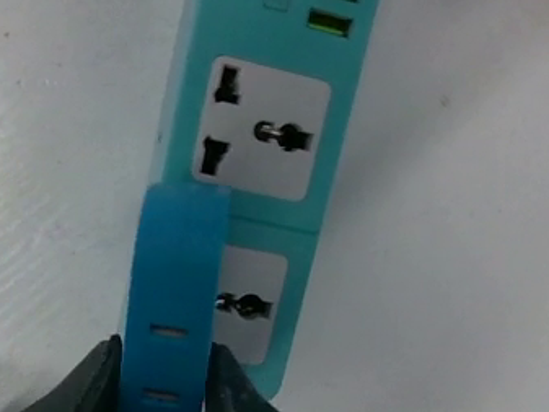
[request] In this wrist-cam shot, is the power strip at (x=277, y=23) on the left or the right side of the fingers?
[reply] right
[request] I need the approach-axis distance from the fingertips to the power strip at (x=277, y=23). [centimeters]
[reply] 7.8
